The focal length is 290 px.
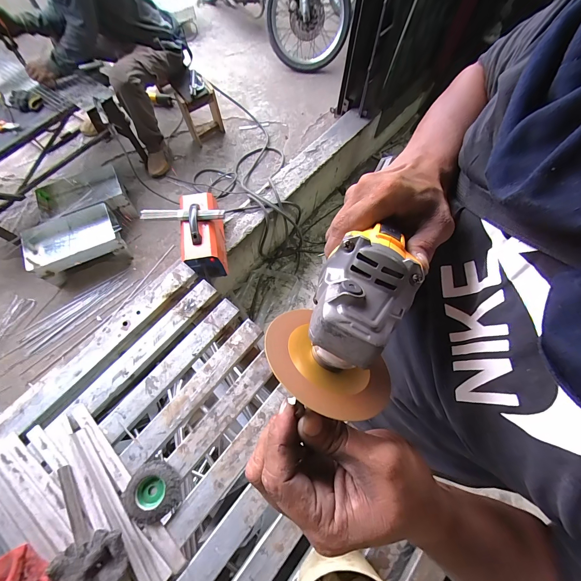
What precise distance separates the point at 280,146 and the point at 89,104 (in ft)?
2.935

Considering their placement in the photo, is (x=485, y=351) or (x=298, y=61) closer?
(x=485, y=351)

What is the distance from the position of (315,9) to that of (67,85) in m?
1.203

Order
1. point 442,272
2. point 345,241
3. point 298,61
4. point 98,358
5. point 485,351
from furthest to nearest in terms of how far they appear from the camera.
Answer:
point 298,61, point 98,358, point 442,272, point 485,351, point 345,241

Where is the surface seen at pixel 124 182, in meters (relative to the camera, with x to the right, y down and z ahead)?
(-0.854, -0.557, 1.484)

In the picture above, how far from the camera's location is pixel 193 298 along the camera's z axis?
0.693m

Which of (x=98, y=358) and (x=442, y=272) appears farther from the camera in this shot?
(x=98, y=358)

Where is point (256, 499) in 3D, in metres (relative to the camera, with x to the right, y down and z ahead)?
(-0.064, 0.392, 0.543)

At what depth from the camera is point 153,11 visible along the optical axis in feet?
3.928

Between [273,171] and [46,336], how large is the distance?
131.4cm

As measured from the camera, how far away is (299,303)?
5.226ft

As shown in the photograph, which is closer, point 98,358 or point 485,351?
point 485,351

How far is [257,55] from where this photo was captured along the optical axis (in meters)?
1.724

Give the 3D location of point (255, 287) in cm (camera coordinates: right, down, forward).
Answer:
(-19.7, -1.6, 161.0)

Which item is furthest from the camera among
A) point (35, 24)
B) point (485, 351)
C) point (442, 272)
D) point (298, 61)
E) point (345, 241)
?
point (298, 61)

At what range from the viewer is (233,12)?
167.4 centimetres

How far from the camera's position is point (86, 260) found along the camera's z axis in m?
1.285

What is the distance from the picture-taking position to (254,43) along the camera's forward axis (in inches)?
68.40

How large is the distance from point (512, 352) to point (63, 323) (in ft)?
5.080

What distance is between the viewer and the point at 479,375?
0.236 m

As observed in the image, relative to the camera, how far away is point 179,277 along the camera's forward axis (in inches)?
28.09

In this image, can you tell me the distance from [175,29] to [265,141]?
60.7cm

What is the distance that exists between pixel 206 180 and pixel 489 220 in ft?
5.074
